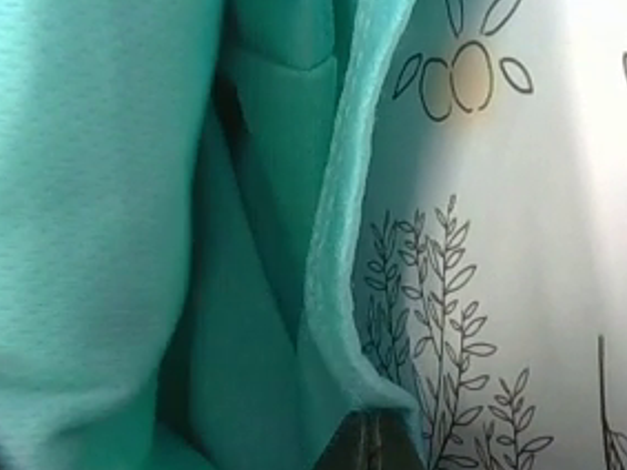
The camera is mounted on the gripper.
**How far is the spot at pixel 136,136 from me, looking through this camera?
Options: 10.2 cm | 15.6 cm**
10.2 cm

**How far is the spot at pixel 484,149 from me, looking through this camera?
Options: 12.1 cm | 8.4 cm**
12.1 cm

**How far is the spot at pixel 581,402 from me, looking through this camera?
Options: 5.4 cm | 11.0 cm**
11.0 cm

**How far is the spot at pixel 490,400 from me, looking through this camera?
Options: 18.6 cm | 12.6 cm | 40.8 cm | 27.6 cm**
12.6 cm

